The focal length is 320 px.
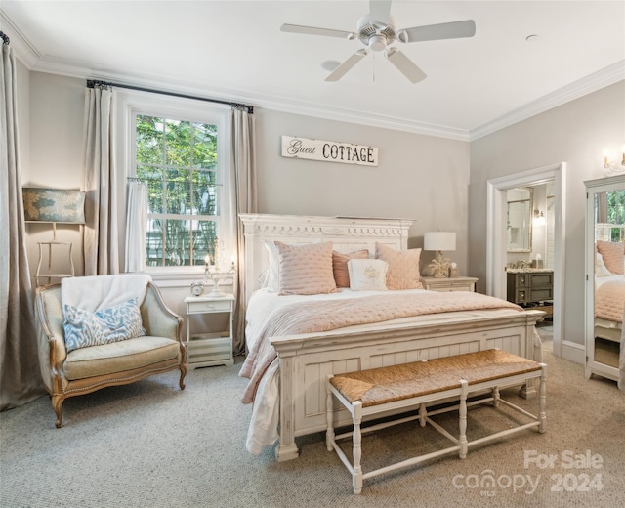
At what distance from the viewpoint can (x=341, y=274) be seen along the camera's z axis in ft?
10.9

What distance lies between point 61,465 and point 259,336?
4.12 ft

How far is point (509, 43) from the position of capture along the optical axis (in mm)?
2650

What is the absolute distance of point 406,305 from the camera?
231cm

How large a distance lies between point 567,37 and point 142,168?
4.11 m

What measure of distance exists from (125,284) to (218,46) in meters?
2.28

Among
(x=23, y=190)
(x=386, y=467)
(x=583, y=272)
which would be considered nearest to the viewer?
(x=386, y=467)

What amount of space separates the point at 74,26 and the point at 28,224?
1.74 metres

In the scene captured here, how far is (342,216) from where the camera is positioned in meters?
3.88

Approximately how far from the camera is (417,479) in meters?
1.64

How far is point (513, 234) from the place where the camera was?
5.60 meters

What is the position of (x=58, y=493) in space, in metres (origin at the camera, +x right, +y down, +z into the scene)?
(-1.24, 1.17, 1.55)

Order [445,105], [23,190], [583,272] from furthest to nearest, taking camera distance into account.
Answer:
1. [445,105]
2. [583,272]
3. [23,190]

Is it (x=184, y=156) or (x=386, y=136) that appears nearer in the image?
(x=184, y=156)

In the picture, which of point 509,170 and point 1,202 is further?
point 509,170

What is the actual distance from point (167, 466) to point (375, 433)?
1233 millimetres

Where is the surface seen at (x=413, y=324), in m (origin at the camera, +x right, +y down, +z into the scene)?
(0.64, 0.45, 2.02)

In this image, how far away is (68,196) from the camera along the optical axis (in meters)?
2.81

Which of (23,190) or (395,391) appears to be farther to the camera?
(23,190)

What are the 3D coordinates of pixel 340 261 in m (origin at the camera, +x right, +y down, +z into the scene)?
(0.30, 0.08, 3.38)

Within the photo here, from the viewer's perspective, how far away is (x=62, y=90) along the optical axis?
119 inches

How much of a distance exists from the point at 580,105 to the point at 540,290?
2.76 meters

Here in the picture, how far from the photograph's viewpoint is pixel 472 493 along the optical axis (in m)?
1.54
